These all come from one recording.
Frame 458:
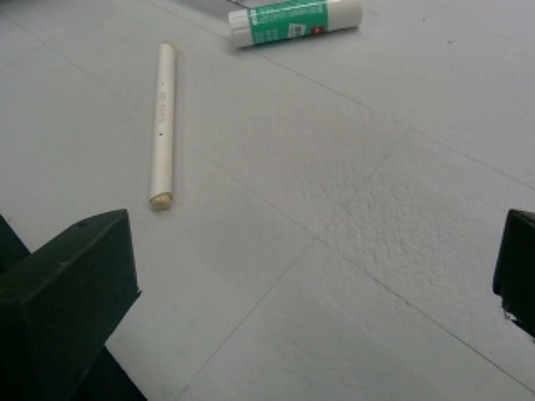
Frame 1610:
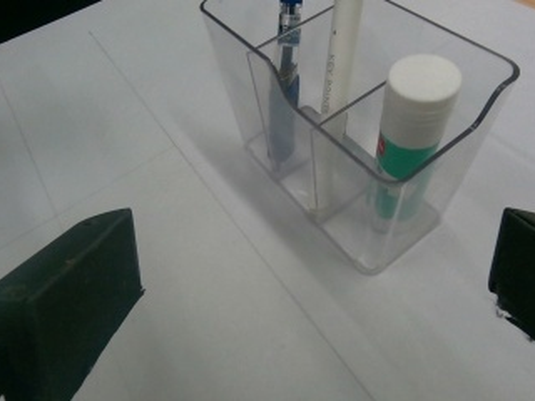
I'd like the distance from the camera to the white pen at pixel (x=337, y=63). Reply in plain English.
The distance from the camera to the white pen at pixel (x=337, y=63) is 16.7 cm.
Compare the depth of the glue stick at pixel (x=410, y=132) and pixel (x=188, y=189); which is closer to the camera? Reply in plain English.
Of the glue stick at pixel (x=410, y=132) and pixel (x=188, y=189), the shallower in depth is the glue stick at pixel (x=410, y=132).
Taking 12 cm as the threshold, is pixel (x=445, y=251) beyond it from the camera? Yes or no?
Yes
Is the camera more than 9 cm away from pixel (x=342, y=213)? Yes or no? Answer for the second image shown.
Yes
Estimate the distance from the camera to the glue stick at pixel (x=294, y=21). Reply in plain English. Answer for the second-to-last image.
The glue stick at pixel (x=294, y=21) has a depth from the camera of 25.9 cm.
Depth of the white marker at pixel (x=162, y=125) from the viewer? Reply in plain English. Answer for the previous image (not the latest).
The white marker at pixel (x=162, y=125) lies at roughly 23.2 cm from the camera.
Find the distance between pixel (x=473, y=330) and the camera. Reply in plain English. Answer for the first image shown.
Pixel (x=473, y=330) has a depth from the camera of 15.6 cm.
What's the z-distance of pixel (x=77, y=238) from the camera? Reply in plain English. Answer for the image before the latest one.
Measured from the camera, pixel (x=77, y=238) is 7.6 cm away.
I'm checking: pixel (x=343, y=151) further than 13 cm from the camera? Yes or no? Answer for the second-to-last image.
Yes
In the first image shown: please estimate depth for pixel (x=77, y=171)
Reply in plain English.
From where the picture was taken, pixel (x=77, y=171) is about 24.0 cm away.
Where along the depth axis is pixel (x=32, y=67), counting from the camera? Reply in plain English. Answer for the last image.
Pixel (x=32, y=67) is at a depth of 34.6 cm.
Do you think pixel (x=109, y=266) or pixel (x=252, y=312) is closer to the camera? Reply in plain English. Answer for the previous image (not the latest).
Of the two, pixel (x=109, y=266) and pixel (x=252, y=312), the one nearest the camera is pixel (x=109, y=266).
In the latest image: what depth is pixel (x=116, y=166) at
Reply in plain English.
The camera sees pixel (x=116, y=166) at a depth of 26.2 cm.
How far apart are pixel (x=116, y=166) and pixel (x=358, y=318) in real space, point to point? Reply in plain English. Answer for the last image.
The vector from pixel (x=116, y=166) to pixel (x=358, y=318) has a length of 19.3 cm.
